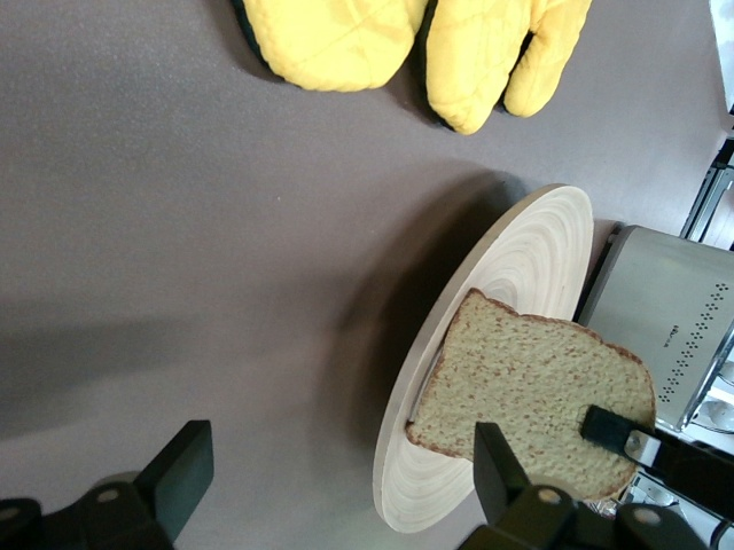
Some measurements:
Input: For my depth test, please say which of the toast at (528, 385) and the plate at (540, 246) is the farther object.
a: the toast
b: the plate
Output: b: the plate
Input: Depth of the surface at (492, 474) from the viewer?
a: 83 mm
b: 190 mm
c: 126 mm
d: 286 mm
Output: c: 126 mm
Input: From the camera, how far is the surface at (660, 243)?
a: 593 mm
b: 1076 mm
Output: a: 593 mm
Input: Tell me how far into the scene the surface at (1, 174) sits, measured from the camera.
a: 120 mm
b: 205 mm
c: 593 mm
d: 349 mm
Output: a: 120 mm
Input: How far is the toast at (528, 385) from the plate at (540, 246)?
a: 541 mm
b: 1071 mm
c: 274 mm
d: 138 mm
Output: d: 138 mm
